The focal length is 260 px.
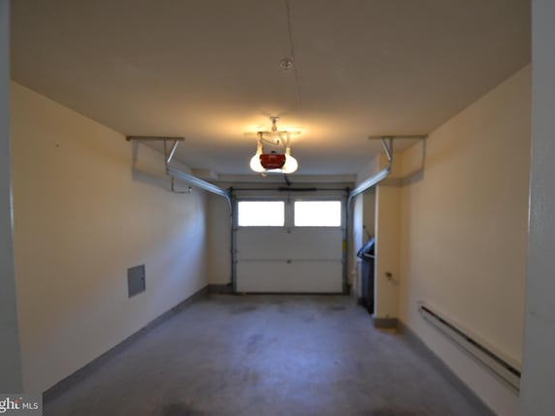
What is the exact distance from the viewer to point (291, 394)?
2086 millimetres

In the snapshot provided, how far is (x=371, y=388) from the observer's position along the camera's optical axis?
214 cm

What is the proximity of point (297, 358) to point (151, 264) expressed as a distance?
6.86 feet

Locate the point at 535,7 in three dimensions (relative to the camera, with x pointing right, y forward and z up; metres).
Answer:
(0.47, 0.46, 0.37)

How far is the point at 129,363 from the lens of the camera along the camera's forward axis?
102 inches

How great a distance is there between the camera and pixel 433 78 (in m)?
1.51

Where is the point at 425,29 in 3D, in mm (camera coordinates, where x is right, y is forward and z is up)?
(649, 1105, 780)

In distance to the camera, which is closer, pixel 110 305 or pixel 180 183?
pixel 110 305

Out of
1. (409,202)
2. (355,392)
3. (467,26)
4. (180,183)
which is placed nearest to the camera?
(467,26)

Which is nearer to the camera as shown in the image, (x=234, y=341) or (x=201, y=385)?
(x=201, y=385)

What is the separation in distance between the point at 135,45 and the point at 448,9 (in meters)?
1.39

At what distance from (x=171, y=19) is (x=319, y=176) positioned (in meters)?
4.30

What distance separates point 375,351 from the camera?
2792 mm

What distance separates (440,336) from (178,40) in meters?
3.02

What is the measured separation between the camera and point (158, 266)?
138 inches

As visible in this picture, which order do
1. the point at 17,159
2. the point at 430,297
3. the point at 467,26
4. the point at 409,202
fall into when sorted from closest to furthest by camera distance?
the point at 467,26
the point at 17,159
the point at 430,297
the point at 409,202

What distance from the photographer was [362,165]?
418cm

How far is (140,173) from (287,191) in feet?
9.33

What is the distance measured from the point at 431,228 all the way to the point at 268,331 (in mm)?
2339

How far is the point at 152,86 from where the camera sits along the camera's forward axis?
1.69 m

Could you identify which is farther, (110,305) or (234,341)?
(234,341)

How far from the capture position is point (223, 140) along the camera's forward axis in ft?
9.52

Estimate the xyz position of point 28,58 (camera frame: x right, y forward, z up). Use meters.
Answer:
(-1.31, 1.42, 0.79)
